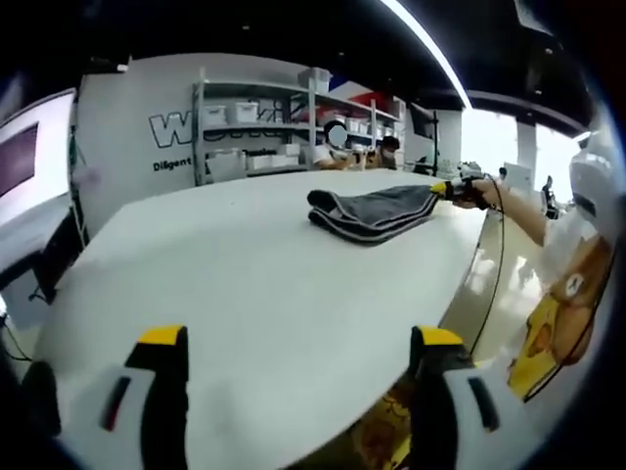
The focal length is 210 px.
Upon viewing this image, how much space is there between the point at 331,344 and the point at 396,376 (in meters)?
0.064

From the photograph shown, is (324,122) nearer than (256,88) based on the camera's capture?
No

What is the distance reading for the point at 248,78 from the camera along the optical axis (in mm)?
2317

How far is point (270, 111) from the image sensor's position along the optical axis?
2.709 m

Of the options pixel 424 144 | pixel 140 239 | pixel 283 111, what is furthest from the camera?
pixel 424 144

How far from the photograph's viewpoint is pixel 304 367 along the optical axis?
13.8 cm

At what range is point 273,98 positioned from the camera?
8.683 feet

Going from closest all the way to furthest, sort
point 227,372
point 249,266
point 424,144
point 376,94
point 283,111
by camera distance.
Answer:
1. point 227,372
2. point 249,266
3. point 283,111
4. point 376,94
5. point 424,144

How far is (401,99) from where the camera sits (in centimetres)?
434.9

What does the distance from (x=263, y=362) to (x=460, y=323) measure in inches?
67.85

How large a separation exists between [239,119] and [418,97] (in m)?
5.190

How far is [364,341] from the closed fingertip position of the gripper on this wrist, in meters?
0.076

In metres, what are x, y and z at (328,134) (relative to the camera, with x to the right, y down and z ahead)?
(0.173, -0.989, 1.833)

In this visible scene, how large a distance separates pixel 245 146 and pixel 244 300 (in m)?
2.930

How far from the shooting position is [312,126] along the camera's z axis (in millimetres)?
2519

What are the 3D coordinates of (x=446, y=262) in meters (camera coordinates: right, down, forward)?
(0.218, 0.043, 0.275)

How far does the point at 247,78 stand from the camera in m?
2.310

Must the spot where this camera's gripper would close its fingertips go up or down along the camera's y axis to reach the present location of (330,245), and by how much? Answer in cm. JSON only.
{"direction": "up", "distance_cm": 3.5}

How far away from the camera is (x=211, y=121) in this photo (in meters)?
1.806

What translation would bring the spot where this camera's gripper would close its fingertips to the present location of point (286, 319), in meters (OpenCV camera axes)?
(-0.021, 0.031, 0.064)

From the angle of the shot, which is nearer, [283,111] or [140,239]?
[140,239]

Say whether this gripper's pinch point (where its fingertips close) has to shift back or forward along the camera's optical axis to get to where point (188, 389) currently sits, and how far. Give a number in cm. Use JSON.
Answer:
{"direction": "back", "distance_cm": 2.0}

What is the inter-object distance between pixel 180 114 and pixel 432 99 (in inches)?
254.64

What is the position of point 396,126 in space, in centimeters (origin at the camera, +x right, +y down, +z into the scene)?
(234.2, -296.4, 466.7)

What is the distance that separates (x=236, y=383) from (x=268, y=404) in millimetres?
31

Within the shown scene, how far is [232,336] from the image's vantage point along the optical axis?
0.164m

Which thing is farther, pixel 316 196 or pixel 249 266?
pixel 316 196
